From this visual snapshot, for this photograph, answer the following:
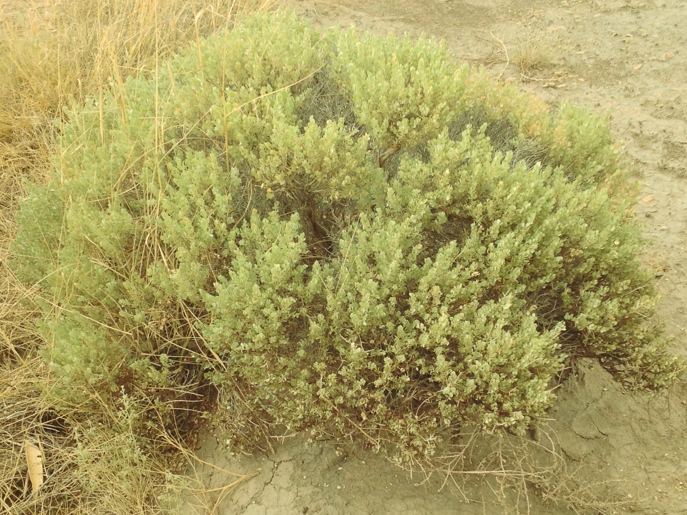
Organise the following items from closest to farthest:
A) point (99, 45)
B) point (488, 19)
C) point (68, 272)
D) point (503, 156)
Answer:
1. point (68, 272)
2. point (503, 156)
3. point (99, 45)
4. point (488, 19)

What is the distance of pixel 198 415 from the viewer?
8.43 ft

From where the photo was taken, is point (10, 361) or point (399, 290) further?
point (10, 361)

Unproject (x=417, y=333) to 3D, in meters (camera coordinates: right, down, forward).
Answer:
(0.31, 0.32, 2.18)

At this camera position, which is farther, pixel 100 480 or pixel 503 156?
pixel 503 156

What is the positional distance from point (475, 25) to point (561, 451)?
521 centimetres

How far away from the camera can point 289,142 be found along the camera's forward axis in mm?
2373

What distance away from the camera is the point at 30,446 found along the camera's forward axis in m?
2.40

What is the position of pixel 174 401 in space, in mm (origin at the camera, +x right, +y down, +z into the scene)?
(-783, 670, 2416)

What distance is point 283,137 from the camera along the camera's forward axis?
2369 millimetres

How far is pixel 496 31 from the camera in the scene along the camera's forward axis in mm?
6061

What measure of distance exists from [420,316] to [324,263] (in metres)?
0.50

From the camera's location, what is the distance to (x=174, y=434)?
2496mm

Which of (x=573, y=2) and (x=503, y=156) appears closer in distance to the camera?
(x=503, y=156)

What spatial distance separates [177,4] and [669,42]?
509 cm

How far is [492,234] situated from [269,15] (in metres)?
2.84

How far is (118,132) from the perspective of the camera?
269 centimetres

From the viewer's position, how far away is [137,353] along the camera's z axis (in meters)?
2.43

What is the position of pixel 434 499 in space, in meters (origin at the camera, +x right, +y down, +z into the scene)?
(0.40, 1.05, 2.25)

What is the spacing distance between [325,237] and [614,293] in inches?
55.2

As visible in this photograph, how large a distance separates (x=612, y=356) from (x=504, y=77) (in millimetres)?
3807

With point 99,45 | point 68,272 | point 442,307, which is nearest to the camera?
point 442,307

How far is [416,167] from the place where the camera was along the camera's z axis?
239 cm
